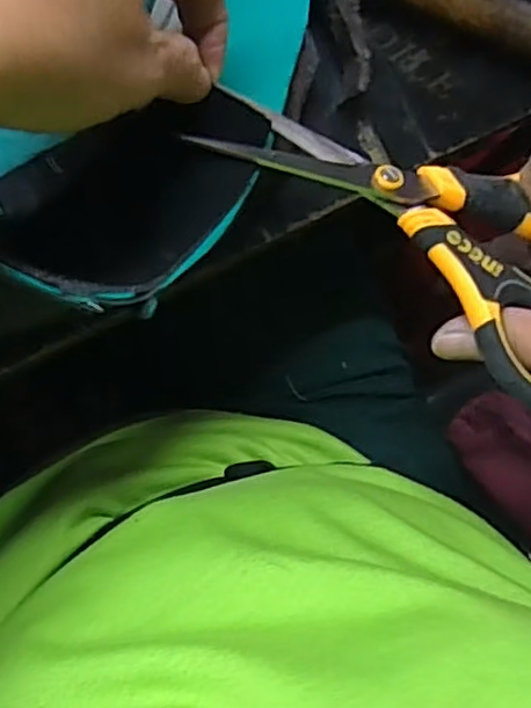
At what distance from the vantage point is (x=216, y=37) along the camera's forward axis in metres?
0.25

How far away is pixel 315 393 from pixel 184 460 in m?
0.10

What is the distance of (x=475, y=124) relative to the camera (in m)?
0.35

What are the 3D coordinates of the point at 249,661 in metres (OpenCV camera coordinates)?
(-0.005, 0.090, 0.214)

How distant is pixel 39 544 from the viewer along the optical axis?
1.048 feet

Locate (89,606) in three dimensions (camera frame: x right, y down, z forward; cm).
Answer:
(-6.6, 9.4, 26.4)

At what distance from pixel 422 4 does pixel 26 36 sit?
219mm

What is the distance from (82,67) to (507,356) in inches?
6.83

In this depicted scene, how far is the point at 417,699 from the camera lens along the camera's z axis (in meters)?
0.20

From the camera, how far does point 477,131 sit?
0.35m

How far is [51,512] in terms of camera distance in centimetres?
33.1

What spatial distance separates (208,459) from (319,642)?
6.01 inches

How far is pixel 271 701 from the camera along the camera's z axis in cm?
20.5

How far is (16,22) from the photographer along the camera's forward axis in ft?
0.53

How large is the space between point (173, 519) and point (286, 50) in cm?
19.7

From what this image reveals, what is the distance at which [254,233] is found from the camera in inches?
12.53

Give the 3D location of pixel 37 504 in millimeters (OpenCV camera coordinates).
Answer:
(-110, 72, 337)

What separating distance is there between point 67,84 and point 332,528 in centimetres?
18.4
